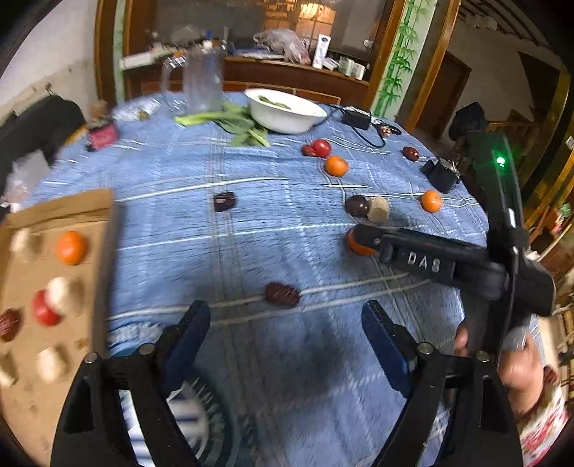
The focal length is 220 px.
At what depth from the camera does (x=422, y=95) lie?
71.4 centimetres

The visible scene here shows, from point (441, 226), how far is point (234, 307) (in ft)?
1.042

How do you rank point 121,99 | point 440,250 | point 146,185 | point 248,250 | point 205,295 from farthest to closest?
point 121,99 → point 146,185 → point 248,250 → point 205,295 → point 440,250

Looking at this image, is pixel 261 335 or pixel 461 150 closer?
pixel 261 335

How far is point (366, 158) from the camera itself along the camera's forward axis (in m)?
0.366

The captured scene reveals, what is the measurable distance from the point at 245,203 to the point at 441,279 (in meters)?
0.198

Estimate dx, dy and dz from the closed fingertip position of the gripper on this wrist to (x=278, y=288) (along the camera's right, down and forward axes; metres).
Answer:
(-0.005, 0.001, 0.036)

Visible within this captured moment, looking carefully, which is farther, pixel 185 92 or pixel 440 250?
pixel 185 92

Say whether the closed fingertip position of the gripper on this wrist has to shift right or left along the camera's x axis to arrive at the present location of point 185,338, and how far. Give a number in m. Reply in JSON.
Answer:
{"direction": "left", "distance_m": 0.043}

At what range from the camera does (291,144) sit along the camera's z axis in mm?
335

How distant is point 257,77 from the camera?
0.714 metres

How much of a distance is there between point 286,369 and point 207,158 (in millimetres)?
266

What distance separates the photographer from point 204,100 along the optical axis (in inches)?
13.10

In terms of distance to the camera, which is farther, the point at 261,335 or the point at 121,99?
the point at 121,99

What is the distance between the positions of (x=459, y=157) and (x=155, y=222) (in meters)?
3.617

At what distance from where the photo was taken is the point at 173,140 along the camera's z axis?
29.7 cm

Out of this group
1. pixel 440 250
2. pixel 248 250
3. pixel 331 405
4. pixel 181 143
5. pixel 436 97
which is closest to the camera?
pixel 440 250

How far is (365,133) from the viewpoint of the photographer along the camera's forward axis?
1.504ft

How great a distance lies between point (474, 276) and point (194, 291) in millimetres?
192

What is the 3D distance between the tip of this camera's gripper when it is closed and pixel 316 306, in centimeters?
5.5

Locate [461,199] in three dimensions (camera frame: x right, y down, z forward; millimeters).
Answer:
(374, -90, 356)

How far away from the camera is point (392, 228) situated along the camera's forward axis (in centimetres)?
25.7

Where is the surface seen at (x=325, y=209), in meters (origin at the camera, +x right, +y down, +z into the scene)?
(0.046, -0.038, 0.253)

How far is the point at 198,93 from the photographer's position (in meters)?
0.317

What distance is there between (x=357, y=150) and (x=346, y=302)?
309 mm

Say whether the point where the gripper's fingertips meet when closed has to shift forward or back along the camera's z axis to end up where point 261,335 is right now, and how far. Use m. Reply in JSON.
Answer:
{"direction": "forward", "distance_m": 0.022}

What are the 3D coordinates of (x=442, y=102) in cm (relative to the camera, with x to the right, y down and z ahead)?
(306.5, -273.0, 283.3)
